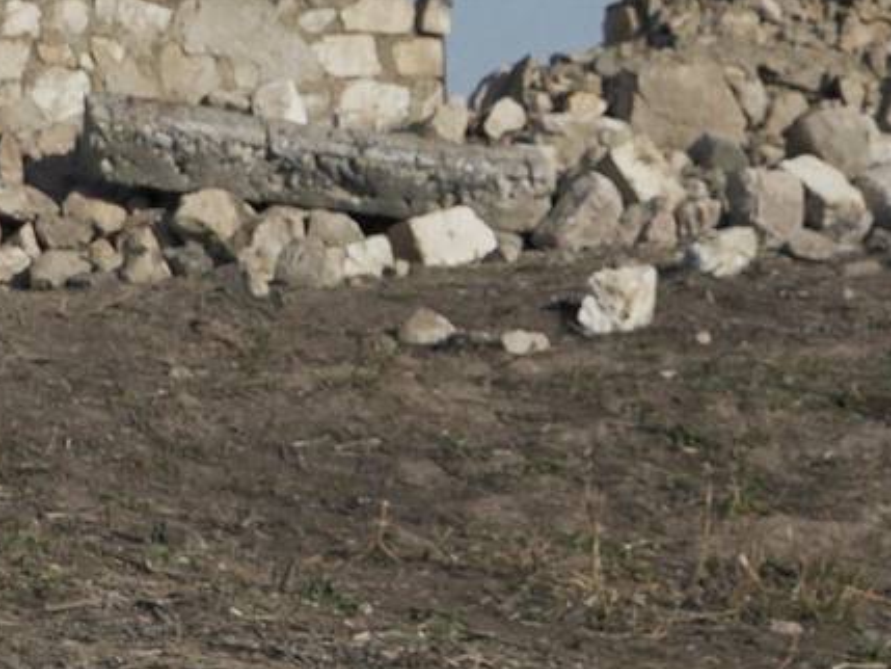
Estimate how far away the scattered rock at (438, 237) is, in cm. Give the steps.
Edges: (393, 247), (494, 231)
Actual size ≈ 35.0 cm
Apparent size = √((494 − 393)² + (247 − 231)²) = 102 px
Focal length ≈ 3290 px
Depth = focal length × actual size / apparent size = 3290 × 35.0 / 102 = 1128.9 cm
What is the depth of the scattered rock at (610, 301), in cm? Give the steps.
Edges: (575, 303), (657, 303)
Actual size ≈ 25.2 cm
Apparent size = 657 − 575 = 82 px
Depth = focal length × actual size / apparent size = 3290 × 25.2 / 82 = 1011.1 cm
